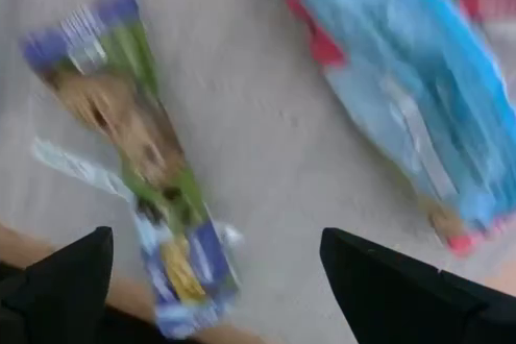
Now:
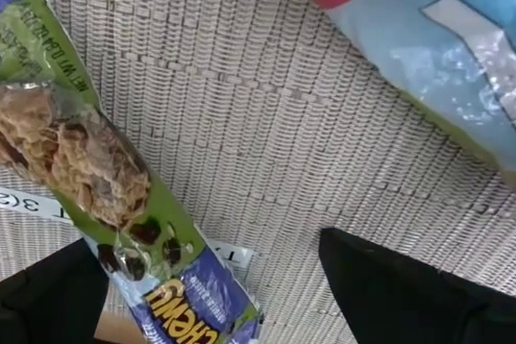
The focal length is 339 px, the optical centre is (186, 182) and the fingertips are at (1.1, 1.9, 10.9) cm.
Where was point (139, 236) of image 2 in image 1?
[167, 196]
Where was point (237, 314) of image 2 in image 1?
[221, 281]
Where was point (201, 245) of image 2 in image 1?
[206, 218]
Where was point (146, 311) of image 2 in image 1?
[156, 254]
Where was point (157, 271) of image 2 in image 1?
[173, 227]
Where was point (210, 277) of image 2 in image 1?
[207, 244]
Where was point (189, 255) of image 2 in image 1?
[196, 222]
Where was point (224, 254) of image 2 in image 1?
[219, 232]
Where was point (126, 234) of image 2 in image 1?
[160, 192]
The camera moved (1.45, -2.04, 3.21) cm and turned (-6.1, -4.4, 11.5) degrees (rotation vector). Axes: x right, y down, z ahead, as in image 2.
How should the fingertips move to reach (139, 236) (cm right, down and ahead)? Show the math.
Same point in image 1: (167, 196)
Lens distortion: small
Without the rotation = (167, 196) rotated by (6.1, 4.4, -11.5) degrees = (192, 161)
Disparity in y = 161 - 236 = -75 px
Pixels from centre = 161 - 182 = -21 px
Depth = (focal length * move down - pixels from centre * move ahead) / disparity = (339 * (-2.04) - (-21) * 3.21) / (-75) = (-691.56 - (-67.41)) / (-75) = -624.15 / (-75) = 8.3 cm
Right of the camera = (x - centre x) * depth / focal length = (139 - 186) * 8.3 / 339 = -1.2 cm
Down from the camera = (y - centre y) * depth / focal length = (236 - 182) * 8.3 / 339 = 1.3 cm
From the fingertips = (right, down, depth) - fingertips = (-1.2, 1.3, 8.3) - (1.1, 1.9, 10.9) = (-2.3, -0.6, -2.6) cm
Between the fingers? maybe
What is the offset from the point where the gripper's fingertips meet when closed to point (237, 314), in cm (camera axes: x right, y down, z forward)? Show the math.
Same point in image 1: (221, 281)
Lens distortion: small
Without the rotation = (221, 281) rotated by (6.1, 4.4, -11.5) degrees = (262, 233)
Disparity in y = 233 - 314 = -81 px
Pixels from centre = 233 - 182 = 51 px
Depth = (focal length * move down - pixels from centre * move ahead) / disparity = (339 * (-2.04) - 51 * 3.21) / (-81) = (-691.56 - 163.71) / (-81) = -855.27 / (-81) = 10.6 cm
Right of the camera = (x - centre x) * depth / focal length = (237 - 186) * 10.6 / 339 = 1.6 cm
Down from the camera = (y - centre y) * depth / focal length = (314 - 182) * 10.6 / 339 = 4.1 cm
From the fingertips = (right, down, depth) - fingertips = (1.6, 4.1, 10.6) - (1.1, 1.9, 10.9) = (0.5, 2.2, -0.3) cm
Between the fingers? no
